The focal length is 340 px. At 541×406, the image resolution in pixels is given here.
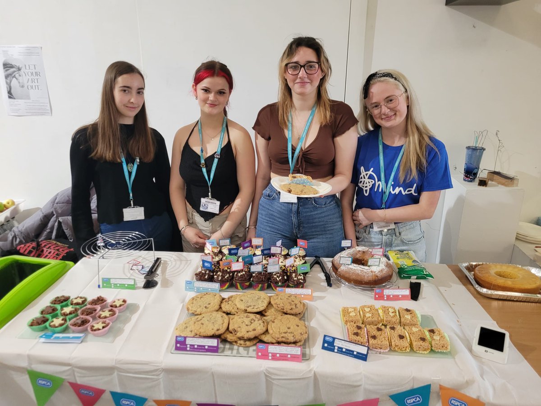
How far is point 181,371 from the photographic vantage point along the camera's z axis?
3.92 feet

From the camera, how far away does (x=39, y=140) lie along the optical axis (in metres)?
3.29

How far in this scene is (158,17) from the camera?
2910 mm

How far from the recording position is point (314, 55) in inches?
70.7

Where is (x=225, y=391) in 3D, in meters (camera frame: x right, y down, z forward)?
(-0.16, 0.67, 1.21)

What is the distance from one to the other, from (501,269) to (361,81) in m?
1.98

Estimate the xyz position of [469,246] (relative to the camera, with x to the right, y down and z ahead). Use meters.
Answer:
(1.70, 0.37, 2.91)

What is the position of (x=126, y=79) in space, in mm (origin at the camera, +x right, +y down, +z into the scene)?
(-840, -722, 1990)

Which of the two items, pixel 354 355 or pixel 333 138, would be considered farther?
pixel 333 138

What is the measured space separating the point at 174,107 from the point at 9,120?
63.1 inches

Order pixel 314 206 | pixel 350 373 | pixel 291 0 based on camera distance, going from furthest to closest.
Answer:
pixel 291 0
pixel 314 206
pixel 350 373

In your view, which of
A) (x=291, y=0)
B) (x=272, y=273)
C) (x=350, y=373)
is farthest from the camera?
(x=291, y=0)

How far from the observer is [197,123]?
7.01 ft

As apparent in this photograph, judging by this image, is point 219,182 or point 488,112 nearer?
point 219,182

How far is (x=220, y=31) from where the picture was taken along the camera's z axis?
9.65ft

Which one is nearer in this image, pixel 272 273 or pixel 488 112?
pixel 272 273

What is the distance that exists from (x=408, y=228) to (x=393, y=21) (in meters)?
1.93

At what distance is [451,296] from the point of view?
1596 mm

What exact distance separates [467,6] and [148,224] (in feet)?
10.1

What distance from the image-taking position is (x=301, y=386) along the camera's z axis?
1183 mm

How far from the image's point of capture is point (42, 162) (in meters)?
3.37

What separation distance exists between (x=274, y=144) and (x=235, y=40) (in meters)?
1.52

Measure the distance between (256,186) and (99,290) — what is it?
1054mm
